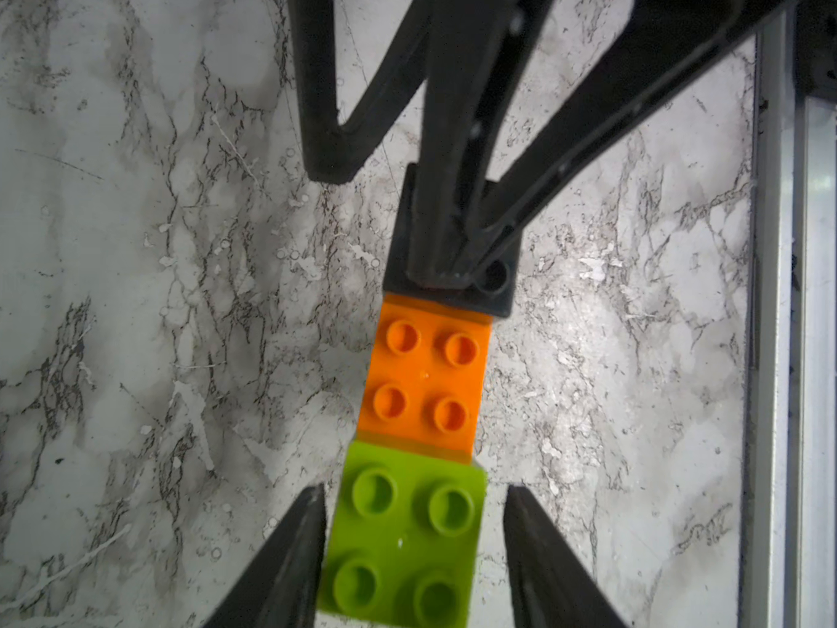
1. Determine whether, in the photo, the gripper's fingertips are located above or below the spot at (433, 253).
below
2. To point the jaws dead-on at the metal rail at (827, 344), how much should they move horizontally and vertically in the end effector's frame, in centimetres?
25.5 right, then 6.2 down
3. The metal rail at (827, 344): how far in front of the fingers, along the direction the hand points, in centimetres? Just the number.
14.3
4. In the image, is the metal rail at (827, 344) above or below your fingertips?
above
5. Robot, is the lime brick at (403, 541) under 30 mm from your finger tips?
yep
